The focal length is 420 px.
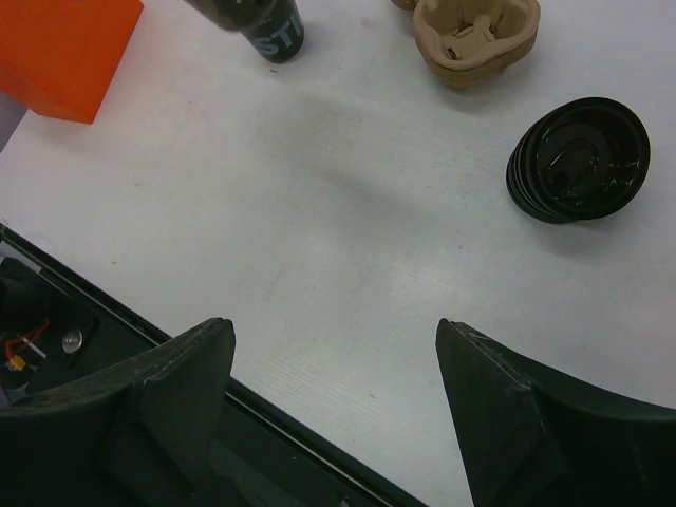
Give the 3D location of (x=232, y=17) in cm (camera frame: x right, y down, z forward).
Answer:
(-10.9, -24.9, 43.8)

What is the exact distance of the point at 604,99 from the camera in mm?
305

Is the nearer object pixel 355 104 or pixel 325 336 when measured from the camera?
pixel 325 336

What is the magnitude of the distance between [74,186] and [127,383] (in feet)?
2.01

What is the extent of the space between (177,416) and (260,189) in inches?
16.20

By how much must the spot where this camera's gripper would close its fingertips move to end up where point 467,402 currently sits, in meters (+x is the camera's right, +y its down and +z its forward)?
(0.038, 0.022, -0.038)

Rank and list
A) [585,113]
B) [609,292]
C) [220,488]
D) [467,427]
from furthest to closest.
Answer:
[220,488] → [609,292] → [585,113] → [467,427]

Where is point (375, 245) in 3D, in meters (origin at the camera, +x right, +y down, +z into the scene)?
(0.041, -0.007, 0.429)

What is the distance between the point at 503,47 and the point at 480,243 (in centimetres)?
18.0

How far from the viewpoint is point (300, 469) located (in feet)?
1.29

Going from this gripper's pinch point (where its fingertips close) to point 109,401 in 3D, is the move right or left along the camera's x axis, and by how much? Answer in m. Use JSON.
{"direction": "left", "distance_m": 0.035}

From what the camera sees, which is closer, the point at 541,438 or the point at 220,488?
the point at 541,438

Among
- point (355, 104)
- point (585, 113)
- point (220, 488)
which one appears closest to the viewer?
point (585, 113)

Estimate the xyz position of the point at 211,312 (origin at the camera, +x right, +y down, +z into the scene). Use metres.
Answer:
(-0.139, 0.067, 0.466)

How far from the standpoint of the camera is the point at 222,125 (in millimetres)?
531

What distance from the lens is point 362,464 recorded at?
37.9 centimetres

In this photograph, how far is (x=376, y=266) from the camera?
423 millimetres

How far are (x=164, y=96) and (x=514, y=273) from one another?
1.660ft

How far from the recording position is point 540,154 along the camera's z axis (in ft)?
1.05

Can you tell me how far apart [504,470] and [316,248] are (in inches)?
14.50

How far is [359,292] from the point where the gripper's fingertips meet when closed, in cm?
27.4

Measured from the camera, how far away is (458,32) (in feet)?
1.44

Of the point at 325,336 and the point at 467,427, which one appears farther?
the point at 325,336

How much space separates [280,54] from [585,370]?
1.537 ft

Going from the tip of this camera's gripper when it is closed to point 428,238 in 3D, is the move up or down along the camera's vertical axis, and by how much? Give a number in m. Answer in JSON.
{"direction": "up", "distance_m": 0.033}

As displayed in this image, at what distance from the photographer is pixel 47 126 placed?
0.63m

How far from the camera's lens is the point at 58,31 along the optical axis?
1.737 ft
